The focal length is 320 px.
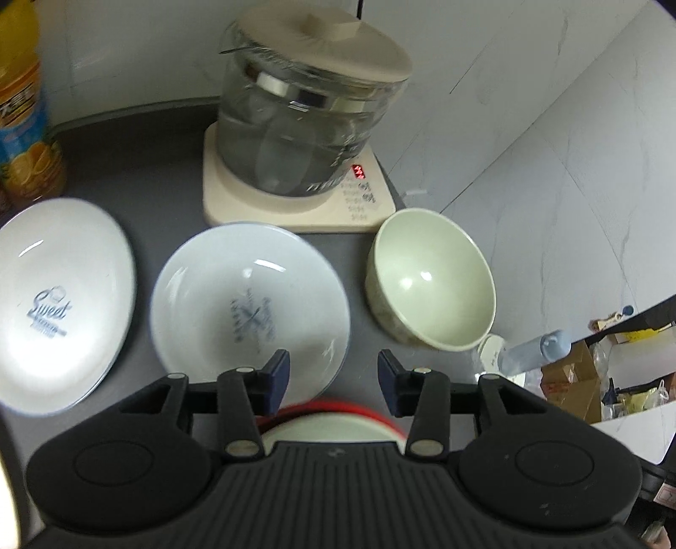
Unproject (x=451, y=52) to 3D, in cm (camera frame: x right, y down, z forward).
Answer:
(18.3, -36.4, 38.0)

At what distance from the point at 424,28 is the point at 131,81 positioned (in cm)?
38.4

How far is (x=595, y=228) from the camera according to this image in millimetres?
610

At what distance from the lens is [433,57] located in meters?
0.383

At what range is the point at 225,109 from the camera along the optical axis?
9.22 inches

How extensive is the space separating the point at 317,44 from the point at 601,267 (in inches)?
33.16

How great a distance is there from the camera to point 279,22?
0.175 m

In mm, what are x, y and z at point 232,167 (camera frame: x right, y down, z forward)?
(-96, -106, 270)

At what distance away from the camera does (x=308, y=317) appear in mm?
291

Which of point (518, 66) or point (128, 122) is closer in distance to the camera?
point (128, 122)

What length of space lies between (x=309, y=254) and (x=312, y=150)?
0.099m

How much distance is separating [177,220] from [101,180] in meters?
0.119

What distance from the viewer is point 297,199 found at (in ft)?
0.971

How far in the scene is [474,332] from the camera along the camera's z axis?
0.296 metres

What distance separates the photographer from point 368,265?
295mm

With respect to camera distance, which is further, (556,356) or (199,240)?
(556,356)

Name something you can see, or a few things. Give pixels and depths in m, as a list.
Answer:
- table (140,168): 0.300 m

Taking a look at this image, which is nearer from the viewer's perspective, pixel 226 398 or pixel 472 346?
pixel 226 398
